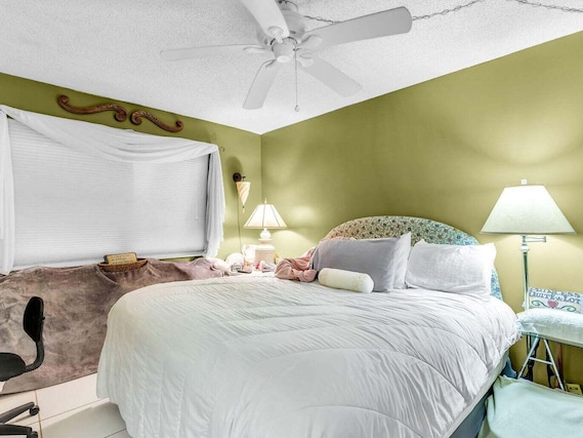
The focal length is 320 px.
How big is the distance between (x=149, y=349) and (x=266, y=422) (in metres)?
0.85

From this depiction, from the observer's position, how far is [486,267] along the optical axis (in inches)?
88.1

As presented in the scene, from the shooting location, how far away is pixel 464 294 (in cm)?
219

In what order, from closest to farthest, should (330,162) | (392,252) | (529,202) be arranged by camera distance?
1. (529,202)
2. (392,252)
3. (330,162)

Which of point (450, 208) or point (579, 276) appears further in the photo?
point (450, 208)

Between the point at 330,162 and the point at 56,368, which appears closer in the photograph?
the point at 56,368

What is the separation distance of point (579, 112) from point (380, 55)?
1334mm

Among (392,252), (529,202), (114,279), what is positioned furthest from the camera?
(114,279)

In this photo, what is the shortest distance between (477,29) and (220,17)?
5.29 ft

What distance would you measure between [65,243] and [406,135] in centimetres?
328

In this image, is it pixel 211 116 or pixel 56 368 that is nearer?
pixel 56 368

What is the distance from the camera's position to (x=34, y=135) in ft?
8.99

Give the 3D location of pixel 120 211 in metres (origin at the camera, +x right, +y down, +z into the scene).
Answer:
(-1.74, -0.07, 3.25)

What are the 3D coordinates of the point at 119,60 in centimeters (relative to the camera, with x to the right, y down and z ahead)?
(-129, -119, 239)

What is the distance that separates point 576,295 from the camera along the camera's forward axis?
7.01 feet

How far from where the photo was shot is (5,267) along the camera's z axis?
2489mm

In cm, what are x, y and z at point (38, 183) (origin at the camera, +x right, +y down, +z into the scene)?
(-221, -31, 276)

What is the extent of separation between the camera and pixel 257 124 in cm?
404

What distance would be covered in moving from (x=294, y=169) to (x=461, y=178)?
1.93m

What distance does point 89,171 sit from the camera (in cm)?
305

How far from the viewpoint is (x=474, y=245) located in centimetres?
243

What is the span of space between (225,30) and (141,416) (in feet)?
7.18

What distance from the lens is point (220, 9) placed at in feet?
5.99
